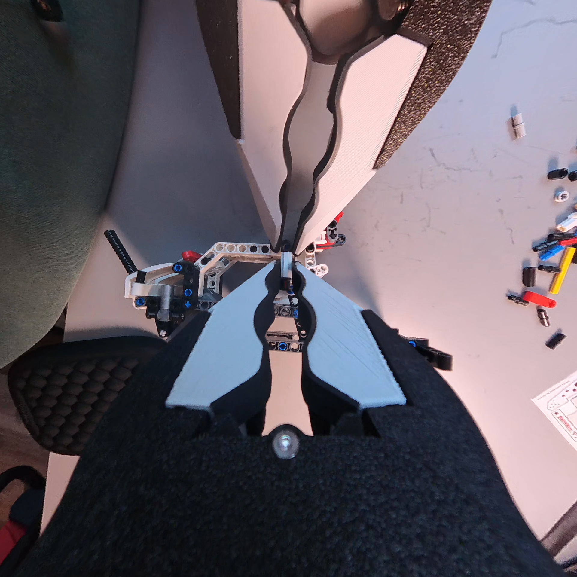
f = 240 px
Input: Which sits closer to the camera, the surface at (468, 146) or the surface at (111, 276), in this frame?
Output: the surface at (468, 146)
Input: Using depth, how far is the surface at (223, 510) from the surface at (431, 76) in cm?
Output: Around 14 cm, point to point.
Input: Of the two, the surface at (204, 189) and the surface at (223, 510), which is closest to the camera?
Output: Looks like the surface at (223, 510).
